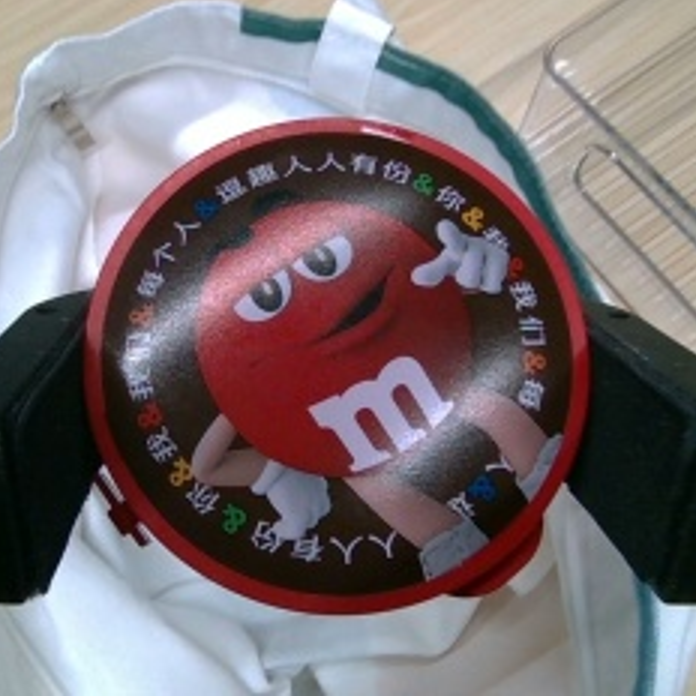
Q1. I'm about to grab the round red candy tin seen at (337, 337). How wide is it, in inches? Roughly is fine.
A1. approximately 2 in

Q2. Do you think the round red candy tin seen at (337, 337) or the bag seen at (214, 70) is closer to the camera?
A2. the round red candy tin

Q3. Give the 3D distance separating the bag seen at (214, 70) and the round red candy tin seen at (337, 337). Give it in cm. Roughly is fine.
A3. approximately 22 cm

